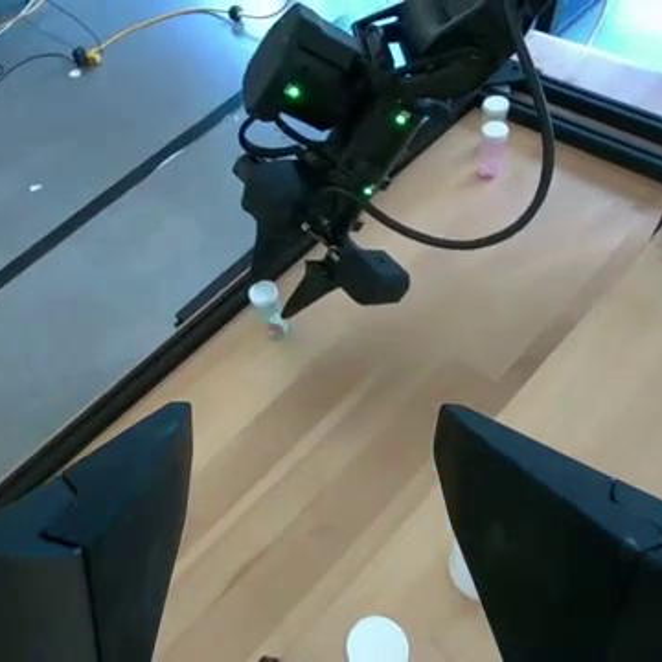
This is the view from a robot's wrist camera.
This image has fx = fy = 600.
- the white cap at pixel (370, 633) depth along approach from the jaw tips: 101 mm
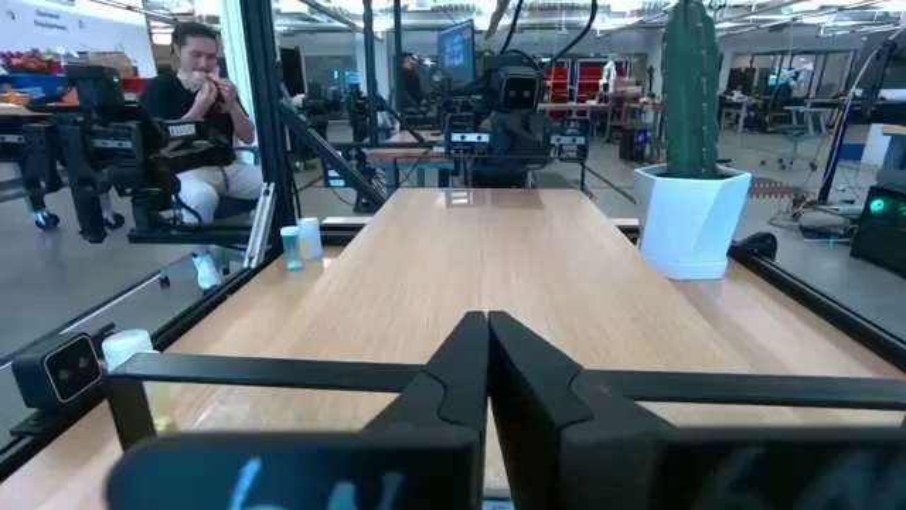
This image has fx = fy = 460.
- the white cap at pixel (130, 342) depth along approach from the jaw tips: 221 mm
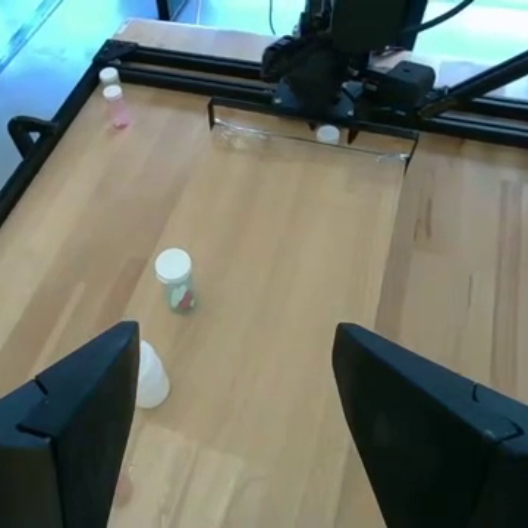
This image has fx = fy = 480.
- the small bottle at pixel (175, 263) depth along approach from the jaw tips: 228 mm
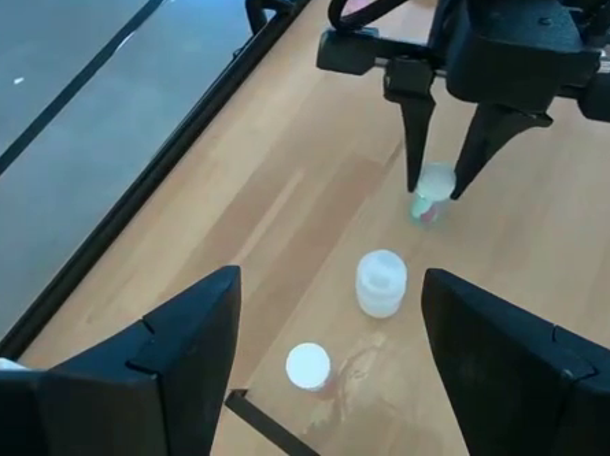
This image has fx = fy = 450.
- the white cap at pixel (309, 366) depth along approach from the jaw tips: 118 mm
